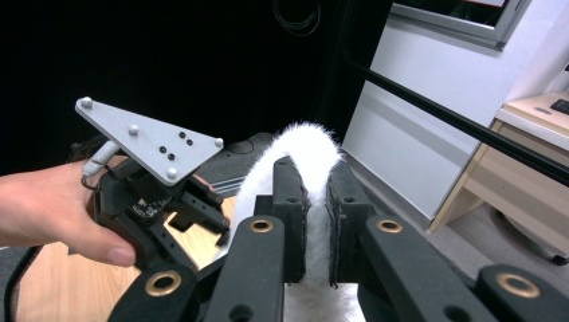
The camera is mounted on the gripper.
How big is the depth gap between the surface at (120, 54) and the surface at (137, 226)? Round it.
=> 94 cm farther.
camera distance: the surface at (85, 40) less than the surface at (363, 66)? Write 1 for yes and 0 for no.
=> 1
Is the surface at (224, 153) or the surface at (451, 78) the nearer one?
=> The closer one is the surface at (451, 78).
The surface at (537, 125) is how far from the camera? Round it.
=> That's 105 cm.
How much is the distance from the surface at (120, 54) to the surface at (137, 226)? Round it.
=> Roughly 118 cm.
